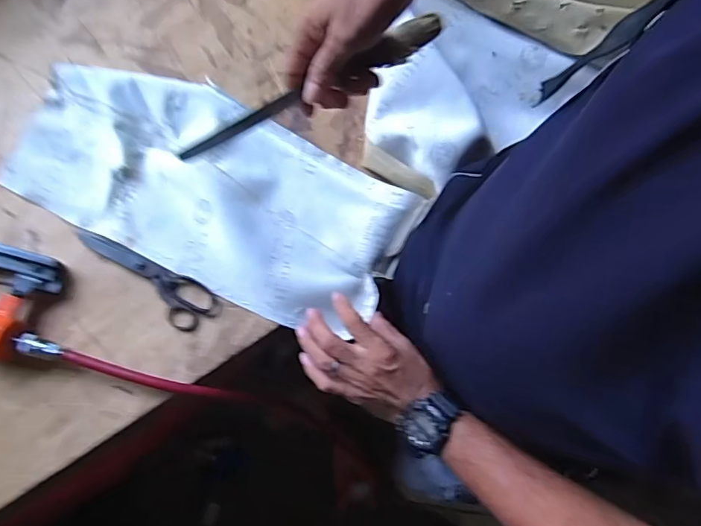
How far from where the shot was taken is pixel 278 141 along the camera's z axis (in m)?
0.600

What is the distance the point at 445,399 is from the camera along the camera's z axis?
1.620 feet

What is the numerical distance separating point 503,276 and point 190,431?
45.02 inches

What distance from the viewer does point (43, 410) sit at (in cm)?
50.7

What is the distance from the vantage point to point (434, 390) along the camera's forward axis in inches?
19.49

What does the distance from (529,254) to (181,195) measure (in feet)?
1.409

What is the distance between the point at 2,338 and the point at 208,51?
44.4cm

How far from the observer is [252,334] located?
1.831 feet

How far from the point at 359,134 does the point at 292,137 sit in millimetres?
88

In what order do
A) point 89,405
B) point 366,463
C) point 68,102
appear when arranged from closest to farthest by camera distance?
1. point 89,405
2. point 68,102
3. point 366,463

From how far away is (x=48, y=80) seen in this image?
0.579 m

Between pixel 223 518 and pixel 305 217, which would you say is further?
pixel 223 518

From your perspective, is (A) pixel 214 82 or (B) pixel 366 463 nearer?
(A) pixel 214 82

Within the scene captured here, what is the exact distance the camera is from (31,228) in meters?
0.550

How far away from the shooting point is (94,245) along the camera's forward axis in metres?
0.545

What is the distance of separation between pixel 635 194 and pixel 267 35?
1.808 ft

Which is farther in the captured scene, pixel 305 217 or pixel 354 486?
pixel 354 486

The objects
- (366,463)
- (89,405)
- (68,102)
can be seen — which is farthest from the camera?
(366,463)

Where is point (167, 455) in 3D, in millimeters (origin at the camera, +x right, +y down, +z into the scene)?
(-493, 520, 1220)

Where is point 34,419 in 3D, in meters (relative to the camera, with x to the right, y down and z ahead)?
(-0.365, 0.182, 0.504)

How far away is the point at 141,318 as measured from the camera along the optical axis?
0.551 metres

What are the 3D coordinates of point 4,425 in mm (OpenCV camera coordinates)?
(-398, 189, 497)

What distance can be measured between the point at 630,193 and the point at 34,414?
598 mm
